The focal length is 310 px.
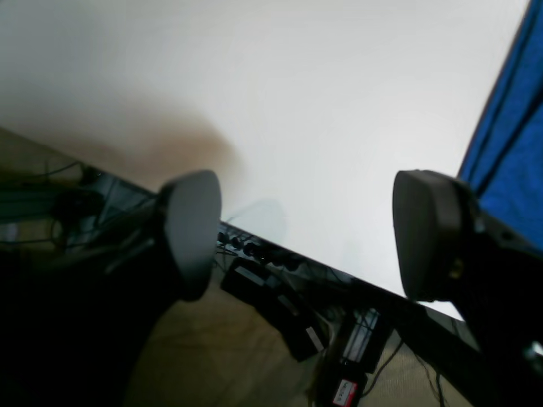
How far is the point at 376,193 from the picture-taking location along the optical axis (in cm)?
18.4

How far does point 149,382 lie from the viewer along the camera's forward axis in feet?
3.225

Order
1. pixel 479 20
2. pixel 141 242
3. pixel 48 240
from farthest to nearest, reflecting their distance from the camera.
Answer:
1. pixel 48 240
2. pixel 479 20
3. pixel 141 242

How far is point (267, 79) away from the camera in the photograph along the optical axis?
18.2 cm

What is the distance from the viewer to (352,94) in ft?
0.599

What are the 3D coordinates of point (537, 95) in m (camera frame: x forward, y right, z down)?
(0.181, 0.176, -0.072)

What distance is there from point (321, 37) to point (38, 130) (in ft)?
0.543

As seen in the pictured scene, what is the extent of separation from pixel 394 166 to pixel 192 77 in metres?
0.130

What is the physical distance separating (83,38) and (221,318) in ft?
3.003

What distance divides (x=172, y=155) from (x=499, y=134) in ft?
0.672

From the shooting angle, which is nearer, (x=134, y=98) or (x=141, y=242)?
(x=141, y=242)

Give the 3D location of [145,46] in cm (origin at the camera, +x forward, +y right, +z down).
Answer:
(18.1, -6.9, -8.7)

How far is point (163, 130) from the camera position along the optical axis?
0.182 meters

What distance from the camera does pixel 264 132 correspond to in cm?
18.3

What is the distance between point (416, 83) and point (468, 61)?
0.125ft

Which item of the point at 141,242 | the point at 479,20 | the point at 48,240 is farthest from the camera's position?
the point at 48,240

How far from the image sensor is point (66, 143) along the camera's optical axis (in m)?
0.182

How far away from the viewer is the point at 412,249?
0.279 ft

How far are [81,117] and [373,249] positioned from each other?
0.596 feet

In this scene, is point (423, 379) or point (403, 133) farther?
point (423, 379)

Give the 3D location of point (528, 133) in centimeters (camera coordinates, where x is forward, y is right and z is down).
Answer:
(18.2, 17.0, -4.7)

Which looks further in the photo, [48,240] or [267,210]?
[48,240]

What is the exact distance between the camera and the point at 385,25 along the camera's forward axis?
182 mm
